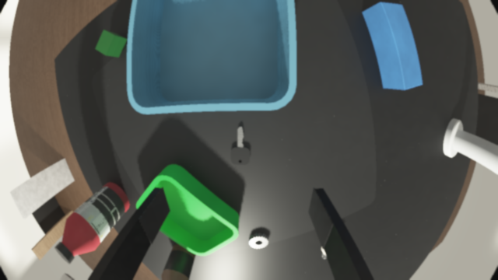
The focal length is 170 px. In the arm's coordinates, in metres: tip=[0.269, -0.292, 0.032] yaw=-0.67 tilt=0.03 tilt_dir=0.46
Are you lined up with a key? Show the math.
Key: pixel (240, 151)
Spot straight below the gripper: (242, 146)
Gap right in the picture ≈ -0.003 m
Gap up in the picture ≈ -0.006 m
Picture right, in the arm's axes = (cos(yaw), sin(yaw)) = (cos(-0.67), sin(-0.67)) = (0.784, -0.621)
Picture up, in the arm's axes = (-sin(yaw), cos(yaw)) = (0.621, 0.784)
Move = gap right · picture right + gap up · picture up = -0.003 · (0.784, -0.621) + (-0.006) · (0.621, 0.784) = (-0.006, -0.003) m
Target = tip + move = (0.269, -0.292) + (-0.006, -0.003) = (0.263, -0.295) m
Distance to move = √((-0.006)² + (-0.003)²) = 0.007 m
Lined up (within 0.02 m)? 0.007 < 0.02, so yes
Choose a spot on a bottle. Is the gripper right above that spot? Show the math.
Bottle: pixel (92, 222)
Spot straight below the gripper: (242, 146)
Gap right in the picture ≈ -0.209 m
Gap up in the picture ≈ -0.080 m
Picture right, in the arm's axes = (cos(yaw), sin(yaw)) = (cos(-0.67), sin(-0.67)) = (0.784, -0.621)
Picture up, in the arm's axes = (-sin(yaw), cos(yaw)) = (0.621, 0.784)
Move = gap right · picture right + gap up · picture up = -0.209 · (0.784, -0.621) + (-0.080) · (0.621, 0.784) = (-0.214, 0.067) m
Target = tip + move = (0.269, -0.292) + (-0.214, 0.067) = (0.055, -0.225) m
Distance to move = √((-0.214)² + 0.067²) = 0.224 m
Lined up (within 0.02 m)? 0.224 ≥ 0.02, so no
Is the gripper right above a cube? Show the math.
Cube: pixel (110, 43)
Spot straight below the gripper: (242, 146)
Gap right in the picture ≈ -0.161 m
Gap up in the picture ≈ 0.143 m
Picture right, in the arm's axes = (cos(yaw), sin(yaw)) = (cos(-0.67), sin(-0.67)) = (0.784, -0.621)
Picture up, in the arm's axes = (-sin(yaw), cos(yaw)) = (0.621, 0.784)
Move = gap right · picture right + gap up · picture up = -0.161 · (0.784, -0.621) + 0.143 · (0.621, 0.784) = (-0.037, 0.212) m
Target = tip + move = (0.269, -0.292) + (-0.037, 0.212) = (0.232, -0.080) m
Distance to move = √((-0.037)² + 0.212²) = 0.215 m
Lined up (within 0.02 m)? 0.215 ≥ 0.02, so no
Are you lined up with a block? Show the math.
Block: pixel (394, 46)
Spot straight below the gripper: (242, 146)
Gap right in the picture ≈ 0.182 m
Gap up in the picture ≈ 0.131 m
Picture right, in the arm's axes = (cos(yaw), sin(yaw)) = (cos(-0.67), sin(-0.67)) = (0.784, -0.621)
Picture up, in the arm's axes = (-sin(yaw), cos(yaw)) = (0.621, 0.784)
Move = gap right · picture right + gap up · picture up = 0.182 · (0.784, -0.621) + 0.131 · (0.621, 0.784) = (0.224, -0.010) m
Target = tip + move = (0.269, -0.292) + (0.224, -0.010) = (0.493, -0.302) m
Distance to move = √(0.224² + (-0.010)²) = 0.224 m
Lined up (within 0.02 m)? 0.224 ≥ 0.02, so no
